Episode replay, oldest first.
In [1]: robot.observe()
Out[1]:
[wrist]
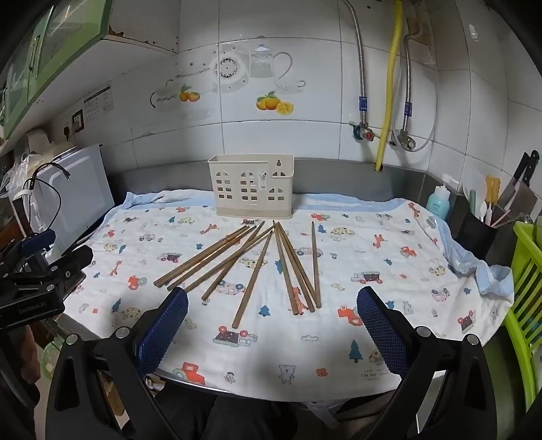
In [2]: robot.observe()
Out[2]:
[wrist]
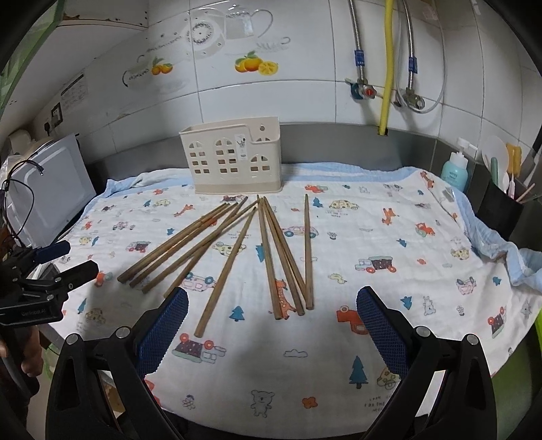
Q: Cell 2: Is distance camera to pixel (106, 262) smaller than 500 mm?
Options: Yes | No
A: Yes
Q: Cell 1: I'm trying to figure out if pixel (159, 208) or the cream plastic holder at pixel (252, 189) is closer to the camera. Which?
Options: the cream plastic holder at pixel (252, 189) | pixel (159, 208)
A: the cream plastic holder at pixel (252, 189)
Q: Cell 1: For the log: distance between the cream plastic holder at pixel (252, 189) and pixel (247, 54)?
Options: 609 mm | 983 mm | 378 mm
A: 378 mm
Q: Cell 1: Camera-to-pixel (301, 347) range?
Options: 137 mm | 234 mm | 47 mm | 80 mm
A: 234 mm
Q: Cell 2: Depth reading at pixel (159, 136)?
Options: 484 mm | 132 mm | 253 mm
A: 484 mm
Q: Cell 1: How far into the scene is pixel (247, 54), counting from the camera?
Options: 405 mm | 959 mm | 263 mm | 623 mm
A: 405 mm
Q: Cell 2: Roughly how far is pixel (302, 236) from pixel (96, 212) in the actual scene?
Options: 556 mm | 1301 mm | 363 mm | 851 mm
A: 556 mm
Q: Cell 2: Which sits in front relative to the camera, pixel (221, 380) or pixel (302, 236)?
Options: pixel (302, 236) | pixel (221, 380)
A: pixel (221, 380)
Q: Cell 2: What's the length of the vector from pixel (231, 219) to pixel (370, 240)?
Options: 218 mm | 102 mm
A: 218 mm
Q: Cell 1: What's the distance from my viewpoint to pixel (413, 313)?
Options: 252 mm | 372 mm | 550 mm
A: 252 mm
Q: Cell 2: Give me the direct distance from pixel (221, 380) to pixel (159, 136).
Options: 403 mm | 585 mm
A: 585 mm
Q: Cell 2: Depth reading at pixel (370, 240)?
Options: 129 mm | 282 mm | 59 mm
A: 282 mm
